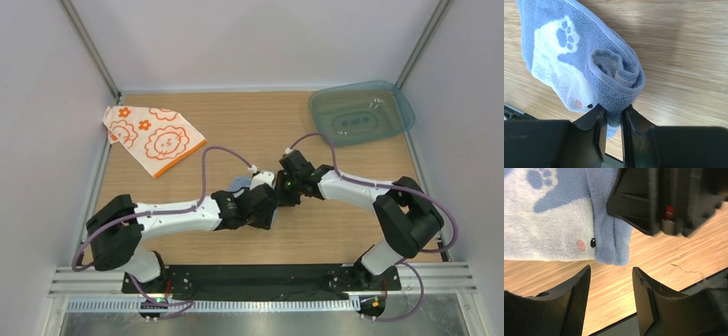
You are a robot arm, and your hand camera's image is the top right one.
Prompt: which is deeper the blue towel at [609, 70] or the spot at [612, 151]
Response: The spot at [612, 151].

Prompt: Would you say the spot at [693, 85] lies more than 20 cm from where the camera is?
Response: Nope.

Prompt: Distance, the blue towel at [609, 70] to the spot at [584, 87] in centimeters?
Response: About 6.9 cm.

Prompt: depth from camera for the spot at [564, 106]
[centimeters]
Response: About 26.4 cm.

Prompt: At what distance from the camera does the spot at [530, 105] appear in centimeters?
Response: About 34.3 cm.

